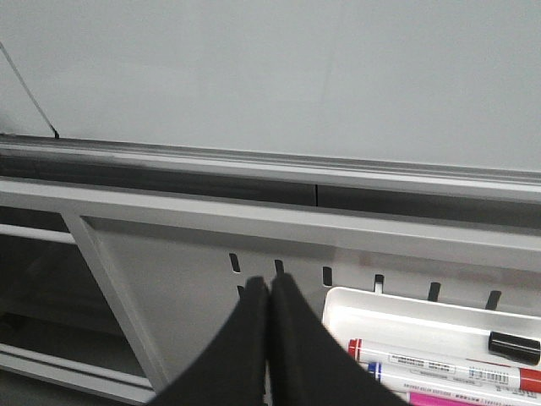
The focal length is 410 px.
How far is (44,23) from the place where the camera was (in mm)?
247

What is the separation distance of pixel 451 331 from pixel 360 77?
0.216 m

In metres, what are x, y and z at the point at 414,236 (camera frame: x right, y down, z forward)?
(0.092, 0.028, 0.272)

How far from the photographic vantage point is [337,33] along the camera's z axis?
20.7 cm

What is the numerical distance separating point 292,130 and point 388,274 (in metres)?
0.143

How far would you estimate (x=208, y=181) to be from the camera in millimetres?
296

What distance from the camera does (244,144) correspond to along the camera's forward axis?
0.864 ft

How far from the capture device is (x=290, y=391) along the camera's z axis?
0.215 ft

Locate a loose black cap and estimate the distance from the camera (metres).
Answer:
[513,345], 0.300 metres

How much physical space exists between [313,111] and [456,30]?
8.1cm

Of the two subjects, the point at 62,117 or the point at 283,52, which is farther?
the point at 62,117

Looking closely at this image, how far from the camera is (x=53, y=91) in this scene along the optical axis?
278 millimetres

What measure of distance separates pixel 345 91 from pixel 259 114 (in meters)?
0.053

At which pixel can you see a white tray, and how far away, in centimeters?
[406,317], 33.1 centimeters

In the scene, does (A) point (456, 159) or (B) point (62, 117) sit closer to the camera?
(A) point (456, 159)

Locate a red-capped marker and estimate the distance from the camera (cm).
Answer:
(439,364), 29.6 cm

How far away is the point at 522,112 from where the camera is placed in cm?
20.8

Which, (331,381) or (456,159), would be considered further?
(456,159)

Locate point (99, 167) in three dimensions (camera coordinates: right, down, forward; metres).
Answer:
(-0.132, -0.020, 0.315)

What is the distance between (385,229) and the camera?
27.7 centimetres
